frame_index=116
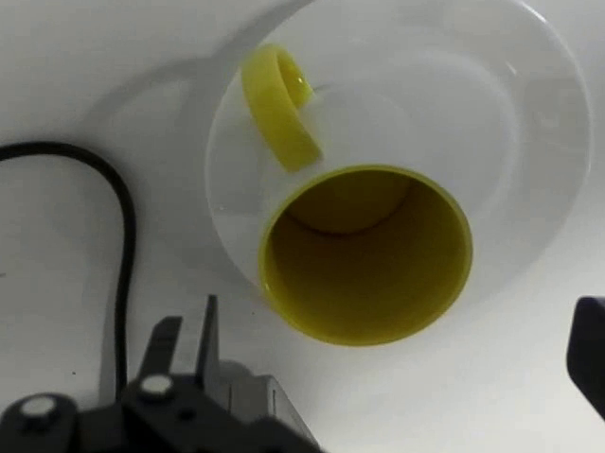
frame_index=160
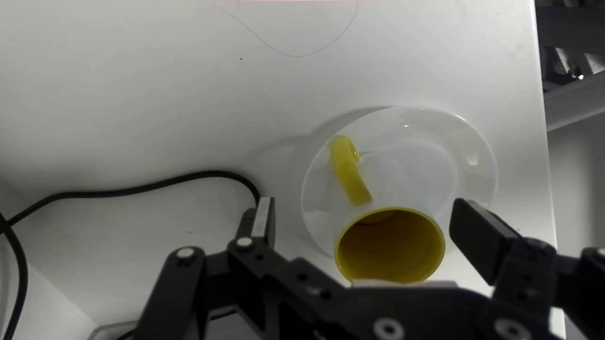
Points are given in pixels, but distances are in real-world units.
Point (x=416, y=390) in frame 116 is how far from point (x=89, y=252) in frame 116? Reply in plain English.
I get 8.3 in.
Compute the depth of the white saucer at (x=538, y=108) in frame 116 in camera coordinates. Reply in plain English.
About 13.1 in.
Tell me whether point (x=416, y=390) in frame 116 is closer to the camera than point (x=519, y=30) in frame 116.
No.
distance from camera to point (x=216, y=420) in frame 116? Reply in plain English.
Roughly 4.1 in from the viewpoint.
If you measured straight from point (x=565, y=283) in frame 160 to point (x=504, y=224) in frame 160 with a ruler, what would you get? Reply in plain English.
It's about 1.1 in.
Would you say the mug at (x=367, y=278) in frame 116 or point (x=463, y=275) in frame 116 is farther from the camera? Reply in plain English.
The mug at (x=367, y=278) in frame 116 is deeper.
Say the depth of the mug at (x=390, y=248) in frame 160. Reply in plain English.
Roughly 12.1 in from the viewpoint.
